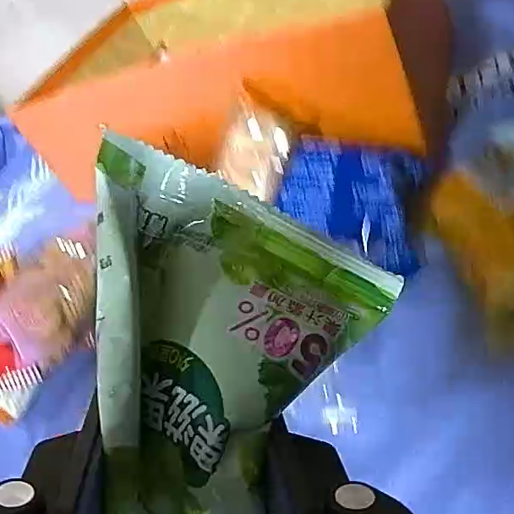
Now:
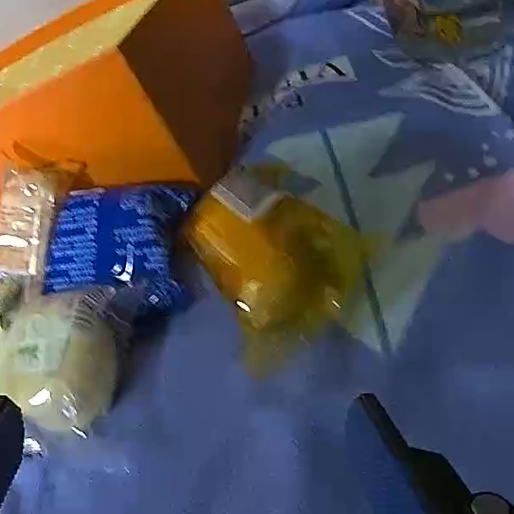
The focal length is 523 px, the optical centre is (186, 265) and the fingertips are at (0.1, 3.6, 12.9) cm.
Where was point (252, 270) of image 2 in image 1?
[500, 259]
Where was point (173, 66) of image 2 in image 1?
[414, 33]
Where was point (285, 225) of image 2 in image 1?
out of view
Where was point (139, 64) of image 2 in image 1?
[397, 29]
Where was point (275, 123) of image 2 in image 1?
[488, 105]
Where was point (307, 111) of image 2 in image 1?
out of view
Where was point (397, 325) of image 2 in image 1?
out of view
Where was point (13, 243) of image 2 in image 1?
[239, 185]
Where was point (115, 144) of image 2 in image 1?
[354, 102]
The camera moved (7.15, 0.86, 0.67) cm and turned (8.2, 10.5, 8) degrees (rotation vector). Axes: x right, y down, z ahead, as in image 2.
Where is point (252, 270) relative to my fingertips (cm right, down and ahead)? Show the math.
Match in image 1: (500, 259)
Lens distortion: too large to triangulate
Depth ~ 20.9 cm
Right of the camera = (x - centre x) * depth / focal length = (252 - 186) * 20.9 / 523 = 2.6 cm
Down from the camera = (y - centre y) * depth / focal length = (270 - 265) * 20.9 / 523 = 0.2 cm
From the fingertips = (right, down, depth) - fingertips = (2.6, 0.2, 20.9) - (0.1, 3.6, 12.9) = (2.5, -3.4, 8.0) cm
Between the fingers? no
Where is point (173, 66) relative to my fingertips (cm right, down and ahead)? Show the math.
Match in image 1: (414, 33)
Lens distortion: too large to triangulate
Depth ~ 29.4 cm
Right of the camera ~ -0.7 cm
Down from the camera ~ -11.8 cm
From the fingertips = (right, down, depth) - fingertips = (-0.7, -11.8, 29.4) - (0.1, 3.6, 12.9) = (-0.8, -15.4, 16.5) cm
Between the fingers? no
